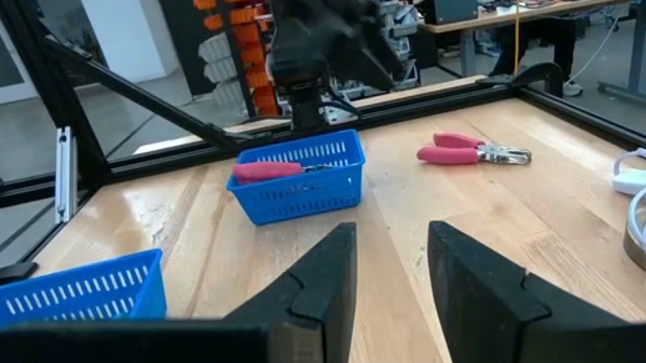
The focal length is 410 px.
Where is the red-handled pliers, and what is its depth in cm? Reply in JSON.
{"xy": [459, 149], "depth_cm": 52.8}
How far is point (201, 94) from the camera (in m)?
3.733
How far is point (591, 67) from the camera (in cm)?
337.6
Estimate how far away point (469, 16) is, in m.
2.184
